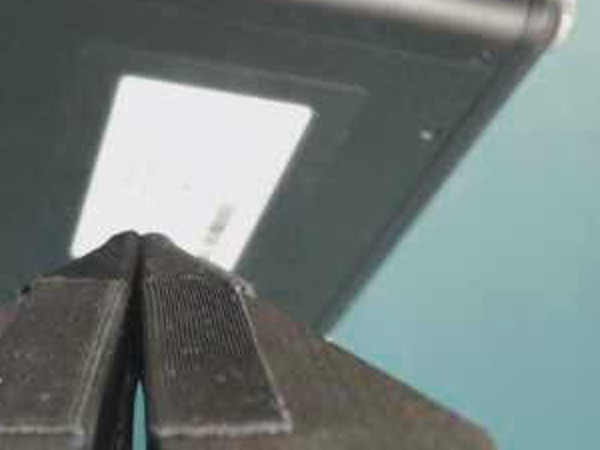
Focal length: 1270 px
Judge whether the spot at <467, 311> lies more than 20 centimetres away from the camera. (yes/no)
Yes
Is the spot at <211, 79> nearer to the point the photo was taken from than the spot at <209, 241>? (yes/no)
Yes
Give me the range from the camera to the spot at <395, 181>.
29.9 centimetres
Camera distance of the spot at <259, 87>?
26.8 centimetres
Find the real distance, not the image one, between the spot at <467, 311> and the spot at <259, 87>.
20.2 centimetres
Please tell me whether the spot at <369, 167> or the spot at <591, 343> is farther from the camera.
The spot at <591, 343>
